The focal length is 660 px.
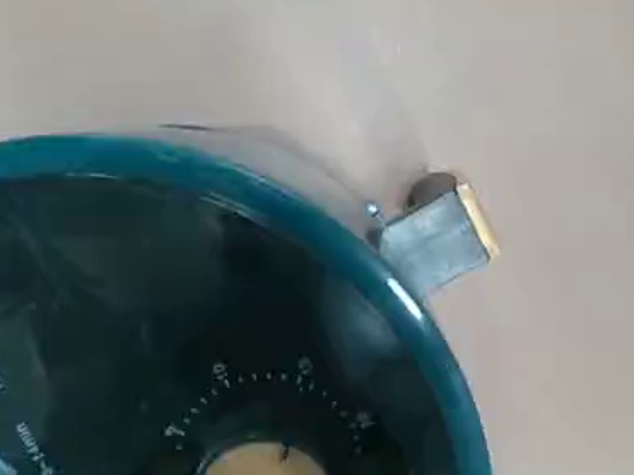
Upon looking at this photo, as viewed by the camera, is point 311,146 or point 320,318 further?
point 311,146

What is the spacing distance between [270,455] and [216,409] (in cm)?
2.4

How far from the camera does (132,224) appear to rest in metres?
0.158

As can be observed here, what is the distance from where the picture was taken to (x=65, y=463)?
0.164m

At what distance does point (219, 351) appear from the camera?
16.1 centimetres

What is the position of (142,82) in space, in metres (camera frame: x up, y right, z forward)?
(0.095, -0.108, 0.415)

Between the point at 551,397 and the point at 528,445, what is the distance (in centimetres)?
3.6

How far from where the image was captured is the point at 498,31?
413mm

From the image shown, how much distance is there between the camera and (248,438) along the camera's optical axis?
143 millimetres

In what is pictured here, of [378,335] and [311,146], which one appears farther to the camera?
[311,146]

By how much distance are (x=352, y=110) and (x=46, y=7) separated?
0.197 metres

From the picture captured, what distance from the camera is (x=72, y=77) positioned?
41.5 cm

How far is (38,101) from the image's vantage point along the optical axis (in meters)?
0.416

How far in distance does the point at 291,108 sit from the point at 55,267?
277 millimetres

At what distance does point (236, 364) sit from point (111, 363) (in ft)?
0.101

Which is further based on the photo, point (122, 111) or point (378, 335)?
point (122, 111)

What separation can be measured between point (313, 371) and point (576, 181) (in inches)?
12.49

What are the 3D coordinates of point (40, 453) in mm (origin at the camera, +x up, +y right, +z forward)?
(-55, -70, 163)

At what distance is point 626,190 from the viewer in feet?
1.390

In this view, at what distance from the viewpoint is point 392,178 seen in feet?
1.385

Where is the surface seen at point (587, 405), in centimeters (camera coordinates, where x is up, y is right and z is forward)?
(-11.4, 18.2, 43.8)
